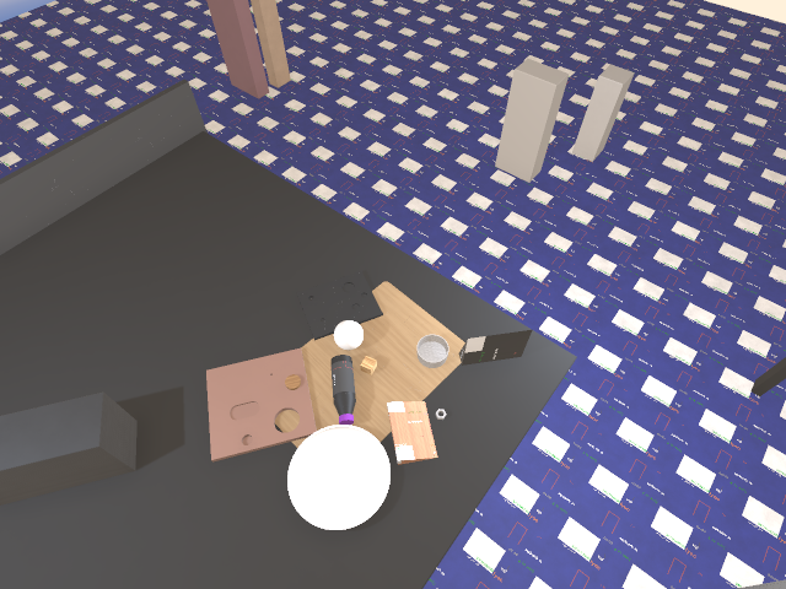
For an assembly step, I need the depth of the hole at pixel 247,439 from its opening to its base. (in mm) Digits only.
10

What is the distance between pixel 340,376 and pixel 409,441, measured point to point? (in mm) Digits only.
193

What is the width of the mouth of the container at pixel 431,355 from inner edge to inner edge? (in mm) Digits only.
67

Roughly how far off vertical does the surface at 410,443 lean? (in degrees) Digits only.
71

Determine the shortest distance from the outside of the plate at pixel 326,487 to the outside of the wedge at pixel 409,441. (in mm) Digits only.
16

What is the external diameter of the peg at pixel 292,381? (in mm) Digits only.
33

